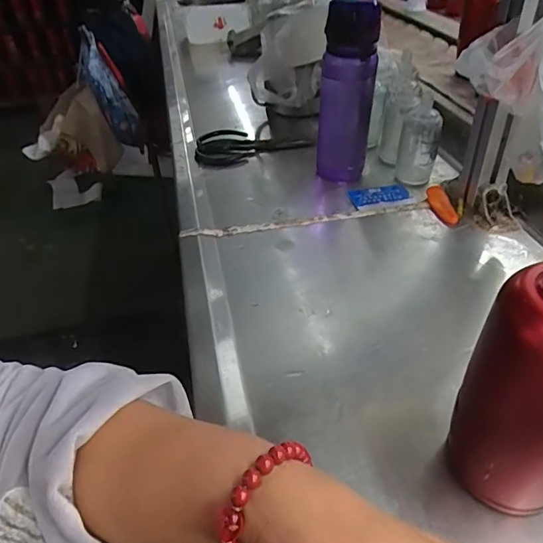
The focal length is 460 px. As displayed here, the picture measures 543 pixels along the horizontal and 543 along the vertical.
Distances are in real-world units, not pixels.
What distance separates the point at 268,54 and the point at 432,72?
0.403 meters

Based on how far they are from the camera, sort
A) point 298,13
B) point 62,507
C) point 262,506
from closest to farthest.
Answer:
point 262,506 < point 62,507 < point 298,13

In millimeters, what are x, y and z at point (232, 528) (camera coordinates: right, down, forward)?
(-16, 103, 184)

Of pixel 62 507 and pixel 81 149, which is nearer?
pixel 62 507

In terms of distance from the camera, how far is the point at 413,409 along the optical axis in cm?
73.2

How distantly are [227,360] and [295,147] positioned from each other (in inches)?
18.81

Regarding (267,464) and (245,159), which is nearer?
(267,464)

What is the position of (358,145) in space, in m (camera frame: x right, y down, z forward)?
(0.125, -0.180, 0.658)

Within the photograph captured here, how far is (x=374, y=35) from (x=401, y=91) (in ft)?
0.584

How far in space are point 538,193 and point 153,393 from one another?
0.593 metres

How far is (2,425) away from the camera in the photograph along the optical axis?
0.248 m

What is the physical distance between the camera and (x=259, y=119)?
34.58 inches

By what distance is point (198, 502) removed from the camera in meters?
0.199

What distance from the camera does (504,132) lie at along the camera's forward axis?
551mm

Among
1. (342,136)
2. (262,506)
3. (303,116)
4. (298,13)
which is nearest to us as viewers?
(262,506)

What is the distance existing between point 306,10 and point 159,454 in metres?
0.740

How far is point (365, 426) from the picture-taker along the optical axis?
74.0 centimetres

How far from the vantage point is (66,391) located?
0.844 feet

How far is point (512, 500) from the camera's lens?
1.010 ft

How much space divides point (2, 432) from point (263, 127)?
71.9 cm

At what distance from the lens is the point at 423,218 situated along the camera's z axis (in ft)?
1.998

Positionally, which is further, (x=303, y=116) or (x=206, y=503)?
(x=303, y=116)

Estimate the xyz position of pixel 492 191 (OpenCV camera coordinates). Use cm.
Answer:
(28.2, -10.2, 58.9)
